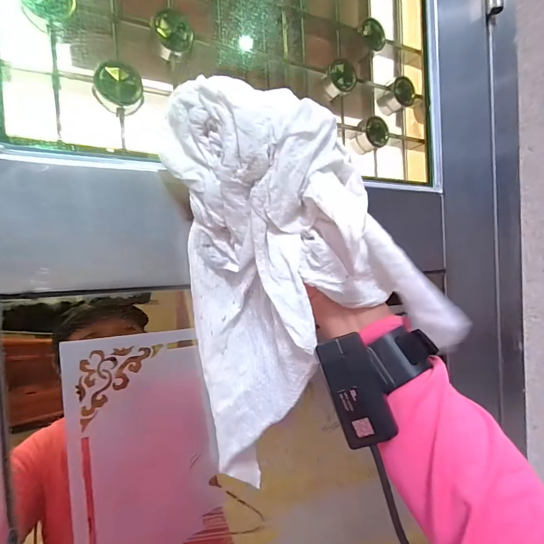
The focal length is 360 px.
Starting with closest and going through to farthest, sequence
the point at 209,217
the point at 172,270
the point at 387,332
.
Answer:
the point at 387,332 < the point at 209,217 < the point at 172,270

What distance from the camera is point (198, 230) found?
0.29 metres

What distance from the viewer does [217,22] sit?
360mm

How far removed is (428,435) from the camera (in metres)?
0.22

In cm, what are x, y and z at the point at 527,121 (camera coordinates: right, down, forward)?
(38.0, -22.2, 52.8)

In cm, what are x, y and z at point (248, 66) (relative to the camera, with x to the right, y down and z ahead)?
(-2.3, -20.4, 37.0)

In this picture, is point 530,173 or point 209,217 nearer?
point 209,217

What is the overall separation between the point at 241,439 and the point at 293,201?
19.8cm

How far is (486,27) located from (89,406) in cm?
66.0

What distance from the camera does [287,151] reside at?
25.2 cm

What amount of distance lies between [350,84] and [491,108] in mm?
240

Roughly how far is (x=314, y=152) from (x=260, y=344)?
0.16m

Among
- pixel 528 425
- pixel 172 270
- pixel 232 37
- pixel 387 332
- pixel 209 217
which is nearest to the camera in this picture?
pixel 387 332

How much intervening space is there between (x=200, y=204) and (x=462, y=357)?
0.43 meters

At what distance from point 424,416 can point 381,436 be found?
0.112ft

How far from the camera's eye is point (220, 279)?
12.12 inches

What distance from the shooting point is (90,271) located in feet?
0.96

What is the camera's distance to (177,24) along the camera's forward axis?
1.082ft

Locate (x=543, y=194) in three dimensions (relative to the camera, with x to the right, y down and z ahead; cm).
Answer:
(42.9, -12.1, 55.5)

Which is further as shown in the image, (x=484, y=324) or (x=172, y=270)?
(x=484, y=324)

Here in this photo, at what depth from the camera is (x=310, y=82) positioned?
15.84 inches

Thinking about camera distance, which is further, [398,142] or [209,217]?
[398,142]

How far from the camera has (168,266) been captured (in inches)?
12.76
